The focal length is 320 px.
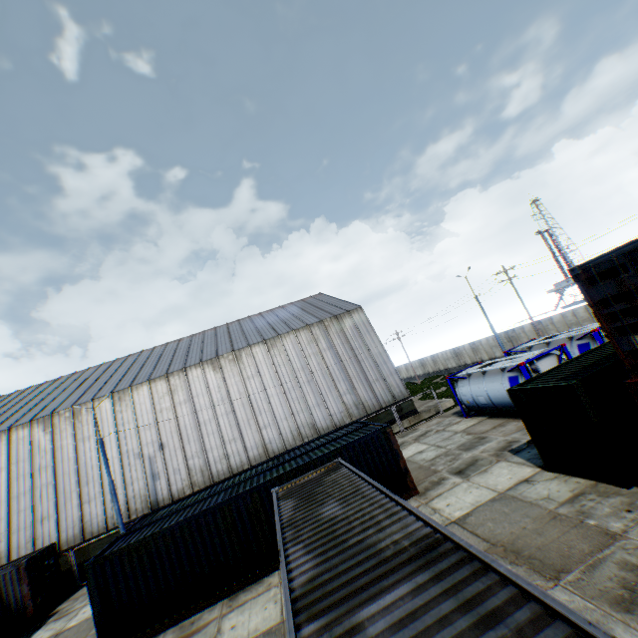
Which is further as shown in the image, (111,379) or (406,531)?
(111,379)

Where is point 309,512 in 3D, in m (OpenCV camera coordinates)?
(-0.23, 4.70, 7.73)

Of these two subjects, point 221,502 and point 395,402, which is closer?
point 221,502

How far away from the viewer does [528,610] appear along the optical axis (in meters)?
3.05

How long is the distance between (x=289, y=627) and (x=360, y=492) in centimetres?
404

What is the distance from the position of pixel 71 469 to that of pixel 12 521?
4225 mm

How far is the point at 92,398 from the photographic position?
25812mm

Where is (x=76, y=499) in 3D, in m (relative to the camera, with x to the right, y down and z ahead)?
(-17.14, 12.78, 22.53)

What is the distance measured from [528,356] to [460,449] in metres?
6.18

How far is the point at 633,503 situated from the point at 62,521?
30497mm

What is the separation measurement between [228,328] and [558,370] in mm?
32335

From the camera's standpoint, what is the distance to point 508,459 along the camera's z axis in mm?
13234

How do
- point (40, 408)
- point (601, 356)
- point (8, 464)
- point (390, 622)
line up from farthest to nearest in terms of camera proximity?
1. point (40, 408)
2. point (8, 464)
3. point (601, 356)
4. point (390, 622)

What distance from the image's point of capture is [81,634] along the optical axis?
13.0 meters

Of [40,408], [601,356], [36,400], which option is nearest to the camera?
[601,356]

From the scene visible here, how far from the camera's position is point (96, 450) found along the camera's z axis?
24.1 m

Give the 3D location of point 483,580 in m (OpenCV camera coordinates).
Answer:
(1.87, 2.96, 3.61)

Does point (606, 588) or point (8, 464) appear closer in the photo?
point (606, 588)

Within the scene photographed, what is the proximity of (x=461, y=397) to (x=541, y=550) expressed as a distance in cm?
1428

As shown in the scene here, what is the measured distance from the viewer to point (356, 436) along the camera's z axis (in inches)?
587

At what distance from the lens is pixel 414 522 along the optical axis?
5.45 metres

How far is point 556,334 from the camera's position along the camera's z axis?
21.4 meters

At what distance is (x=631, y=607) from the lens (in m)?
5.66
